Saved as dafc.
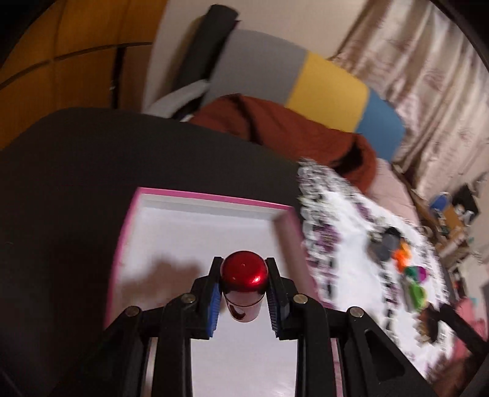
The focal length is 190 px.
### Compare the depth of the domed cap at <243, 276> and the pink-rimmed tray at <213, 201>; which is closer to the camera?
the domed cap

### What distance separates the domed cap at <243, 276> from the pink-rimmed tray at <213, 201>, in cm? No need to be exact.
14 cm

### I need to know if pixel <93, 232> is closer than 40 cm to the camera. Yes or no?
yes

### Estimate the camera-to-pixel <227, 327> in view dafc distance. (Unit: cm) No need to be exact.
15 cm

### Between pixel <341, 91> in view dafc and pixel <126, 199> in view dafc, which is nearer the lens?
pixel <126, 199> in view dafc

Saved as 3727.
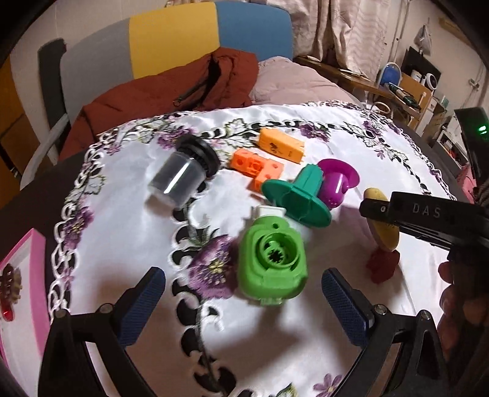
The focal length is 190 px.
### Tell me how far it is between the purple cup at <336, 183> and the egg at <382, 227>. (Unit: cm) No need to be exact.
7 cm

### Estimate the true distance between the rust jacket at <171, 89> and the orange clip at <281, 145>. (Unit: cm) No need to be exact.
47 cm

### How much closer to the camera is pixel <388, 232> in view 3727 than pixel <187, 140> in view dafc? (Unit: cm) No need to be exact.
19 cm

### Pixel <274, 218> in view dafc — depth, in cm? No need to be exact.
25 cm

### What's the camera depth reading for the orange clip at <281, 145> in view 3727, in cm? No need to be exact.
24 cm

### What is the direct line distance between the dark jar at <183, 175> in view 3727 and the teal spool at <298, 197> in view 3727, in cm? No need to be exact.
11 cm

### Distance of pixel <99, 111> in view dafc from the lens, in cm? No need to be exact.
32 cm

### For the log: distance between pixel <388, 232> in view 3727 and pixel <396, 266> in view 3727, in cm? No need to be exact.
5 cm

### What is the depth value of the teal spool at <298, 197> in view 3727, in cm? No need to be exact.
17 cm

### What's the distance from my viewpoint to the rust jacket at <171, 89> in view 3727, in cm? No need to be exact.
47 cm

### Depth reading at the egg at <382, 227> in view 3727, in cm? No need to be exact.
14 cm

